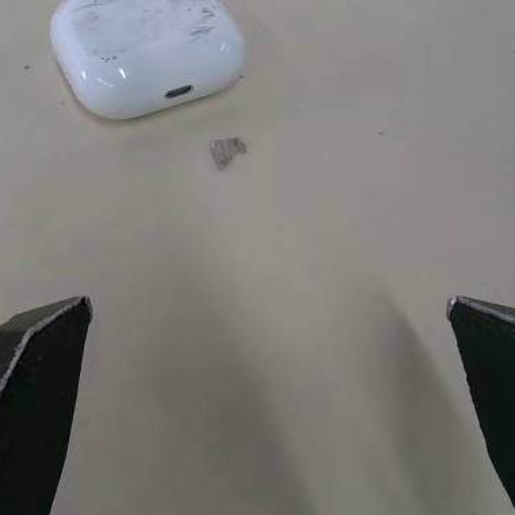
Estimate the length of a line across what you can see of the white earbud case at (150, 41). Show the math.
Real size ≈ 5.1 cm
Endpoints: (61, 68), (232, 18)
Apparent size = √((232 − 61)² + (68 − 18)²) = 178 px
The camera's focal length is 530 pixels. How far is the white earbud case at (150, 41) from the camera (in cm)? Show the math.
Depth = focal length × real size / apparent size = 530 × 5.1 / 178 = 15.2 cm
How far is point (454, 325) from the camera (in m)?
0.095
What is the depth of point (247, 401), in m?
0.111
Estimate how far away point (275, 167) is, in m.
0.143
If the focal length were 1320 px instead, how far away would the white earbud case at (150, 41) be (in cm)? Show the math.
Depth = focal length × real size / apparent size = 1320 × 5.1 / 178 = 37.8 cm
